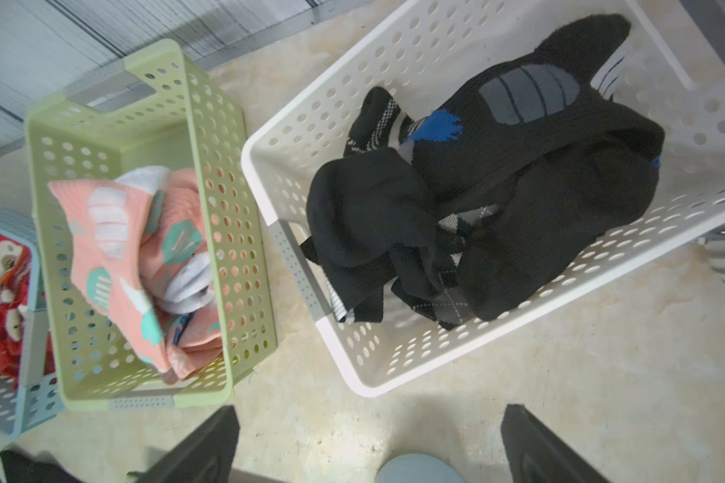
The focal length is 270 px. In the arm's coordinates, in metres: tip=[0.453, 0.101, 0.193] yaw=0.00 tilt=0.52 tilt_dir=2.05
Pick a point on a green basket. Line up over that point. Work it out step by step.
Green basket: pixel (161, 116)
Spot straight below the gripper: (420, 311)
Offset right in the image ≈ -0.292 m
Offset up in the image ≈ 0.197 m
Image right, in the arm's axes = (cos(yaw), sin(yaw)) = (cos(0.00), sin(0.00)) = (1.000, 0.000)
Image up, in the arm's axes = (-sin(yaw), cos(yaw)) = (0.000, 1.000)
Move = offset right × image right + offset up × image up = -0.292 × (1.000, 0.000) + 0.197 × (0.000, 1.000) = (-0.292, 0.197) m
Goal = tip + move = (0.453, 0.101) + (-0.292, 0.197) = (0.161, 0.298) m
Length of the move = √((-0.292)² + 0.197²) = 0.352 m
Lined up before the move (within 0.02 m)? 0.352 ≥ 0.02, so no
